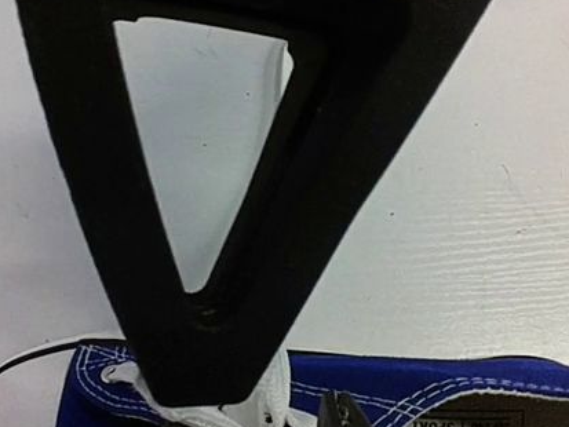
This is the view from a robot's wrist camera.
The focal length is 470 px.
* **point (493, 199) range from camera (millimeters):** 220
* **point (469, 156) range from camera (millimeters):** 233
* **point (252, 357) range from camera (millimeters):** 70
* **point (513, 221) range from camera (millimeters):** 213
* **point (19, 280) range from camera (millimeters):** 224
